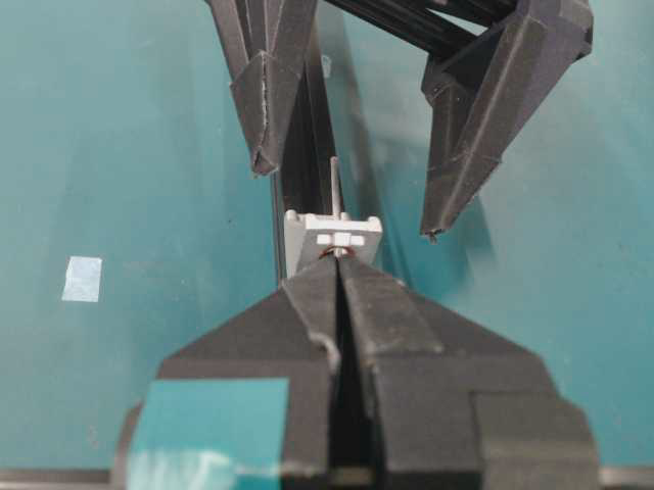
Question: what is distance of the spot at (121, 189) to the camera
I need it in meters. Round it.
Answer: Roughly 0.24 m.

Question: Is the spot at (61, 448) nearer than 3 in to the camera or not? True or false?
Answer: False.

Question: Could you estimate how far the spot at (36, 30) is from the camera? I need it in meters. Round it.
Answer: Roughly 0.29 m.

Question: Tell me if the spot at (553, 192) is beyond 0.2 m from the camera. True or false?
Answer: True.

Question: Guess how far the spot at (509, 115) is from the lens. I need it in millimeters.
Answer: Roughly 162 mm.

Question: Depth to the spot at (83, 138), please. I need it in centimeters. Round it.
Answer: Roughly 25 cm.

